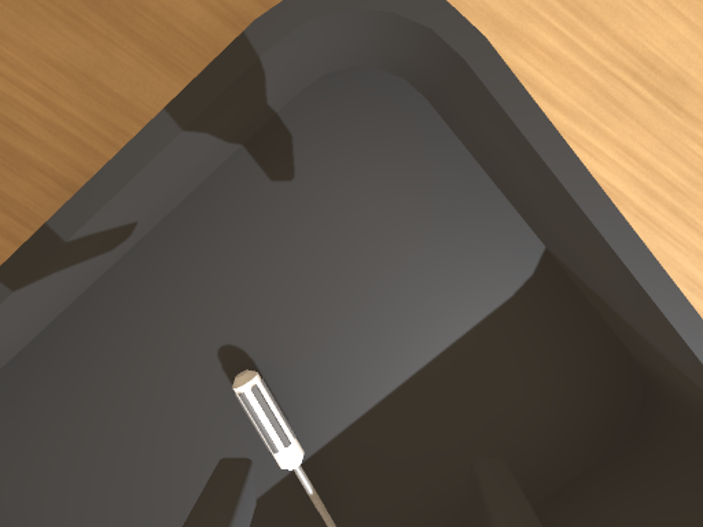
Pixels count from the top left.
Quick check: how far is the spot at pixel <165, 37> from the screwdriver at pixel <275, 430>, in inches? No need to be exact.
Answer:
6in
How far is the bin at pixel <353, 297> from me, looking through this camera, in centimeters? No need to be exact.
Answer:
18cm
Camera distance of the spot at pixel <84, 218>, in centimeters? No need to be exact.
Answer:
11cm
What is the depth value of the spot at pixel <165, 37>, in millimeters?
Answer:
166mm
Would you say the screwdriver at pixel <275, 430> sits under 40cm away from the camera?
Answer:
yes
